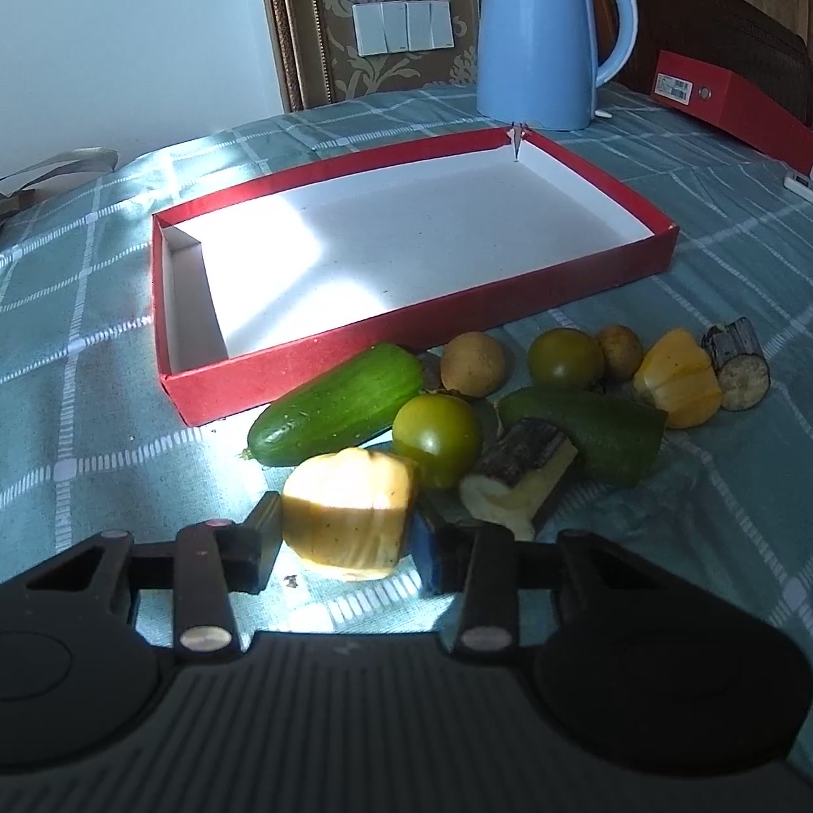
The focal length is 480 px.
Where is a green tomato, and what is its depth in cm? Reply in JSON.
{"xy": [437, 431], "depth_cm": 16.7}
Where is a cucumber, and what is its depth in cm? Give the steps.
Position in the image: (337, 399)
Endpoints: (252, 458), (424, 364)
Span in the image = sqrt((424 - 252)^2 + (458 - 364)^2) = 196 px
True span: about 7.8 cm
Distance from the camera = focal length * true span / span in the image = 480 * 7.8 / 196 = 19.1 cm
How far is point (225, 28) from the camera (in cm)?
52.8
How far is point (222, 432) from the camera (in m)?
0.214
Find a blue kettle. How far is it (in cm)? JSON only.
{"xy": [539, 49], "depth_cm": 40.8}
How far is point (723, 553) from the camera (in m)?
0.141
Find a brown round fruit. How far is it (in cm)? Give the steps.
Position in the image: (473, 364)
Endpoints: (441, 355), (509, 375)
Span in the image = sqrt((509 - 441)^2 + (375 - 355)^2) = 71 px
True span: about 3.2 cm
Distance from the camera = focal length * true span / span in the image = 480 * 3.2 / 71 = 21.6 cm
